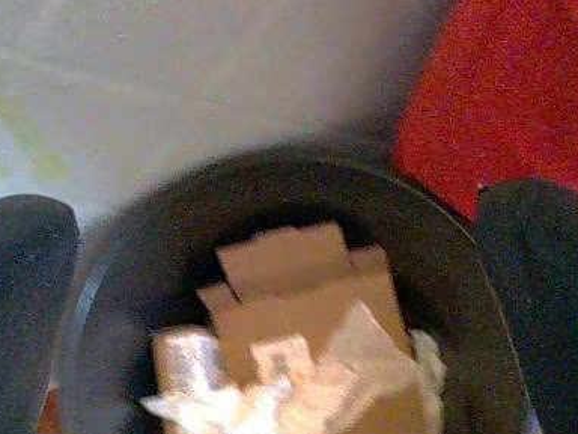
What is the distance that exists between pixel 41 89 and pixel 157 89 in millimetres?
60

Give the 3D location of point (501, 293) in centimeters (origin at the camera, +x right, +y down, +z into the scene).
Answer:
(3.4, 1.2, 9.6)

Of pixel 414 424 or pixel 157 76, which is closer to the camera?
pixel 157 76

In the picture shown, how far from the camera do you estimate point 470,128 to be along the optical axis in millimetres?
341

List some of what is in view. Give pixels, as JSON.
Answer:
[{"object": "black bin", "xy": [106, 341]}]

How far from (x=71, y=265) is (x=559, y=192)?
0.247 feet

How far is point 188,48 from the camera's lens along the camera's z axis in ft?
1.030

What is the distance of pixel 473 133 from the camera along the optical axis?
0.340 metres

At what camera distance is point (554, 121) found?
0.950 ft

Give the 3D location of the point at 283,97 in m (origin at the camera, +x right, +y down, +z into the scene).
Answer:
(-0.004, -0.073, 0.382)

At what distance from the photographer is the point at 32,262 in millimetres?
81

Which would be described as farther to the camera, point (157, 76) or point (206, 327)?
point (206, 327)

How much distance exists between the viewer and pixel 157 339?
18.63 inches

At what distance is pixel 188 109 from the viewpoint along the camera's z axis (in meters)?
0.354

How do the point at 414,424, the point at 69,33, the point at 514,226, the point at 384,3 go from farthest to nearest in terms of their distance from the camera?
the point at 414,424 → the point at 384,3 → the point at 69,33 → the point at 514,226

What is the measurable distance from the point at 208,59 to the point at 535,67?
0.161 meters

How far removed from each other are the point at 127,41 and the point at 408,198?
0.219 meters

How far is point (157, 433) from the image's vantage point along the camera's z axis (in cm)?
46.6
